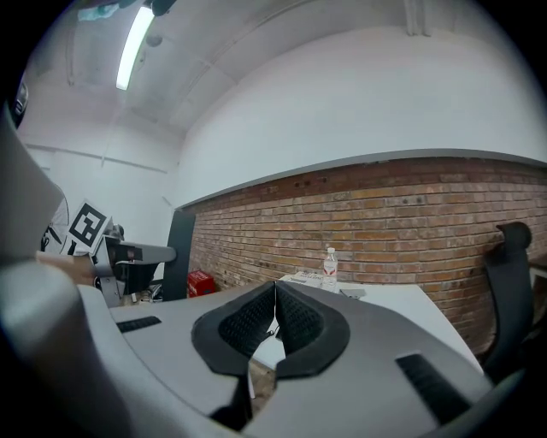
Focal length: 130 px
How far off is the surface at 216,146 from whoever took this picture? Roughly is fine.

1.33 meters

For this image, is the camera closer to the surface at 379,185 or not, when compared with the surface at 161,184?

yes

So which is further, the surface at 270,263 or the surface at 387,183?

the surface at 270,263

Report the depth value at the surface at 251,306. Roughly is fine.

0.08 meters

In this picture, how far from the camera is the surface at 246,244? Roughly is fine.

1.11 meters

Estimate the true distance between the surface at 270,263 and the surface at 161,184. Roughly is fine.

2.63 meters

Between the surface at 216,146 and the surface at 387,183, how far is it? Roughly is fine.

1.64 meters

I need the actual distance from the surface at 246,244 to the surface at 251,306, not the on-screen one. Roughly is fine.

1.08 meters

